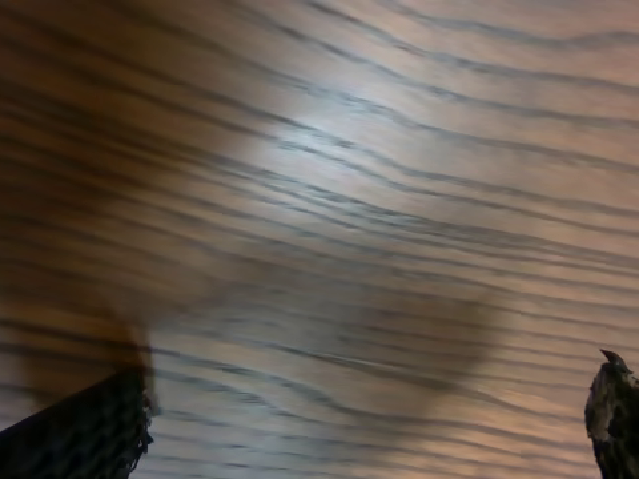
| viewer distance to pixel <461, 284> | 0.112 metres |
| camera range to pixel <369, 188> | 0.099 metres |
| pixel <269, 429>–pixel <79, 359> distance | 0.048 metres |
